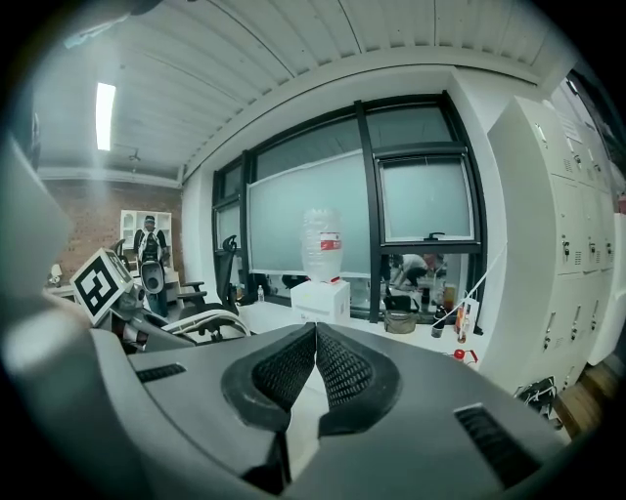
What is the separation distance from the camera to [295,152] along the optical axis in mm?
1633

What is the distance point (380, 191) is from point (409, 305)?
1.15 meters

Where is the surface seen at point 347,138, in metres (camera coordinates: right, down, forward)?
(0.353, -1.211, 1.326)

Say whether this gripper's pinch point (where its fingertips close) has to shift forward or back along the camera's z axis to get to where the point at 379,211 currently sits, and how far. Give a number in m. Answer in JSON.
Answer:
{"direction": "forward", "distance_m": 1.053}

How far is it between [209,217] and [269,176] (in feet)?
4.88

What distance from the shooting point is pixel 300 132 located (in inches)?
61.10

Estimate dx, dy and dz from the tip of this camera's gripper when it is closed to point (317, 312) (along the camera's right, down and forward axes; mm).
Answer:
(23, 299, 714)

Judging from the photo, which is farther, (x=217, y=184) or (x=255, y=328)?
(x=217, y=184)

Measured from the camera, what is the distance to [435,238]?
1.01m

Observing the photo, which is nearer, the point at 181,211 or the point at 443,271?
the point at 443,271

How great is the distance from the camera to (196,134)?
1566 millimetres

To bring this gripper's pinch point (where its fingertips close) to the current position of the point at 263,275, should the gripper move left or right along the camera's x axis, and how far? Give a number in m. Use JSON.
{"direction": "left", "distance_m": 0.706}

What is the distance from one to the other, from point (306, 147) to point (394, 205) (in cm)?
122.6

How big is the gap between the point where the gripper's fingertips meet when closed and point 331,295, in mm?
692

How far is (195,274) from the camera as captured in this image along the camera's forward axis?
2336 millimetres

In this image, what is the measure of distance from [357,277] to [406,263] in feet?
1.64

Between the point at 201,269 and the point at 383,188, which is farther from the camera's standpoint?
the point at 201,269

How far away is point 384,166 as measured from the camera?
1.17 meters

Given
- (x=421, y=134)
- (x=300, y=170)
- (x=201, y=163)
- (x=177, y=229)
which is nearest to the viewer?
(x=421, y=134)

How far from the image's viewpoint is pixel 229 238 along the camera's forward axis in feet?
4.40

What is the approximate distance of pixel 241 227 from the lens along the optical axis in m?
1.97

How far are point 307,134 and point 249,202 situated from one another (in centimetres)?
121.9

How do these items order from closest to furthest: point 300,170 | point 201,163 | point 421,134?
point 421,134, point 300,170, point 201,163

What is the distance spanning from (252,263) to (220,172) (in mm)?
1969

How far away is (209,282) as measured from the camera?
2306 millimetres

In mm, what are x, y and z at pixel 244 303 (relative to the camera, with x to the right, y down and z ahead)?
(-955, 702, 1828)

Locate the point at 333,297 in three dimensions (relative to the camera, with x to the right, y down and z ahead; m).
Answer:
(0.098, 0.245, 0.763)
